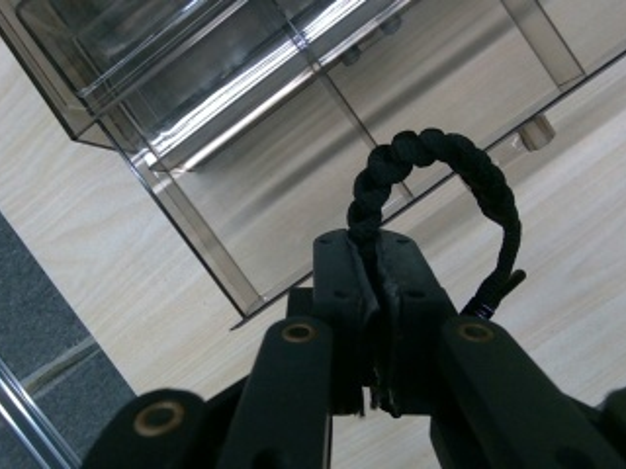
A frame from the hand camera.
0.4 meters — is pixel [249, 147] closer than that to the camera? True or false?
true
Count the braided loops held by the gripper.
The gripper is holding one braided loop.
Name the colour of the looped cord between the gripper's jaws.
Black
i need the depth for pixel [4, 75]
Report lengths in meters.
0.252
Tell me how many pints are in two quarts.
There are four pints in two quarts.
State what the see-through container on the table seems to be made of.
Clear plastic
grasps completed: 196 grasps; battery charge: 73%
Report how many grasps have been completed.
196 grasps have been completed.
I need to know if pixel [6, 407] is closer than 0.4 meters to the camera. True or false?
false
